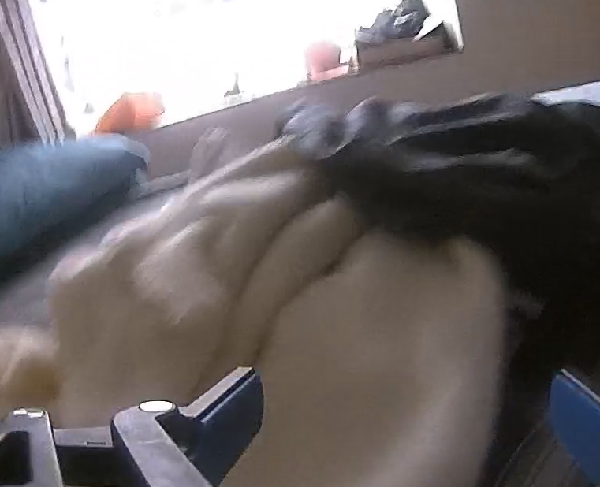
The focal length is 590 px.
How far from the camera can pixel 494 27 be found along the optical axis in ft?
6.41

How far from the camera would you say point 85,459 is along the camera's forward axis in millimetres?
95

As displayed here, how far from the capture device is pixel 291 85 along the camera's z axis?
7.213 feet

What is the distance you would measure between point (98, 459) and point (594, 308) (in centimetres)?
20.8

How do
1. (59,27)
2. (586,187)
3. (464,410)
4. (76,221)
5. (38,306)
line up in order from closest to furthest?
(464,410)
(586,187)
(38,306)
(76,221)
(59,27)

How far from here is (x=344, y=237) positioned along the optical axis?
280 mm

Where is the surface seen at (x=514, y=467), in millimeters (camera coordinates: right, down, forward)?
(73, 79, 186)

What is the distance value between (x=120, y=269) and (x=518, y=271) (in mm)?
214

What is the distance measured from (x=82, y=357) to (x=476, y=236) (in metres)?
0.20

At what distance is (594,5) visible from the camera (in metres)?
1.88

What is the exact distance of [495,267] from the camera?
234mm

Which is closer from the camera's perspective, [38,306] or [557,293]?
[557,293]

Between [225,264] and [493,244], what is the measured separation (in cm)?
13.2

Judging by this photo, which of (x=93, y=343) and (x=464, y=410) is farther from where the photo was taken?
(x=93, y=343)

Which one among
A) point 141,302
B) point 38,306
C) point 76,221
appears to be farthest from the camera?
point 76,221

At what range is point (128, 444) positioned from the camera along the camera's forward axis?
90mm

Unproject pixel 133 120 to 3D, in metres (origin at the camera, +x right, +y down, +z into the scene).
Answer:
(-0.623, -0.442, 2.083)

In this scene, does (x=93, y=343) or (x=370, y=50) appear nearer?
(x=93, y=343)

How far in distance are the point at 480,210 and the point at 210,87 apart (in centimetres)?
230.7

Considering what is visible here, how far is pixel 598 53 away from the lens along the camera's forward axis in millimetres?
1932

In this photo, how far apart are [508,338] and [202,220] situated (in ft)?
0.57

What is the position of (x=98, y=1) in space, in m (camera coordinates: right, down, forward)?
(-0.875, -0.986, 2.209)

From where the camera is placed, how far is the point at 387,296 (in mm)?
262
